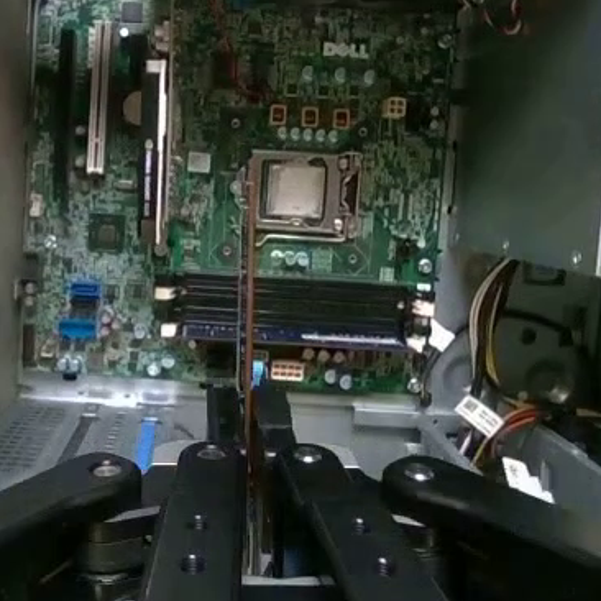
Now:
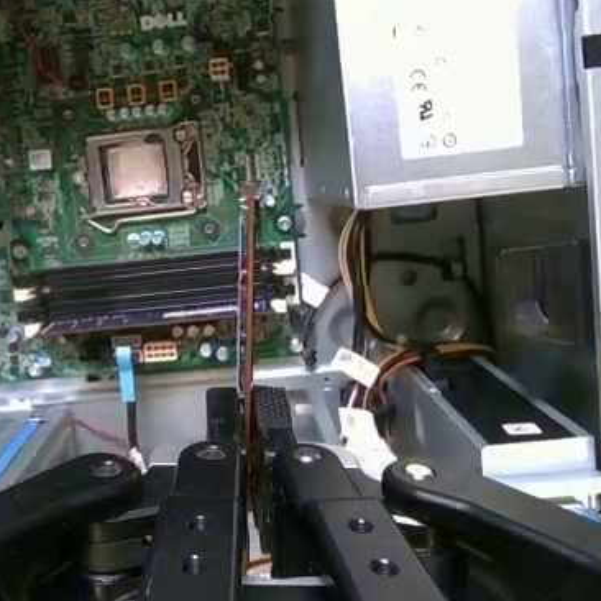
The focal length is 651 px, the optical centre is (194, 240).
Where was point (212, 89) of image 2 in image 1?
[380, 125]
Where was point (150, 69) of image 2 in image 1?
[324, 94]
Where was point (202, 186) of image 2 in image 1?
[355, 216]
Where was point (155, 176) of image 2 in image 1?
[312, 199]
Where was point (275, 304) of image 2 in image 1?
[411, 343]
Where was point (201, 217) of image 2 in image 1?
[347, 246]
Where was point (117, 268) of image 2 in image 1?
[259, 282]
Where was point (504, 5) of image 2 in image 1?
out of view
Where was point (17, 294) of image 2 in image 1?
[158, 292]
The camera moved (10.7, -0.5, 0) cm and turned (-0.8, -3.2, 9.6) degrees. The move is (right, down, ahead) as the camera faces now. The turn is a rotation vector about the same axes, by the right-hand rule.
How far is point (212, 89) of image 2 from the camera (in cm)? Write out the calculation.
Same point in image 1: (380, 125)
Lens distortion: small
Corrected for the turn = (380, 125) rotated by (0.8, 3.2, -9.6) degrees = (397, 81)
Shift in x = 397 - 212 = 185 px
Pixels from centre = 397 - 194 = 203 px
Depth = (focal length × move right - pixels from centre × move ahead) / shift = (651 × 10.7 - 203 × 0) / 185 = (6965.7 - 0) / 185 = 6965.7 / 185 = 37.7 cm
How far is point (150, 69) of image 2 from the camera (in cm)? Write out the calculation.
Same point in image 1: (324, 94)
Lens distortion: small
Corrected for the turn = (324, 94) rotated by (0.8, 3.2, -9.6) degrees = (335, 60)
Shift in x = 335 - 150 = 185 px
Pixels from centre = 335 - 194 = 141 px
Depth = (focal length × move right - pixels from centre × move ahead) / shift = (651 × 10.7 - 141 × 0) / 185 = (6965.7 - 0) / 185 = 6965.7 / 185 = 37.7 cm
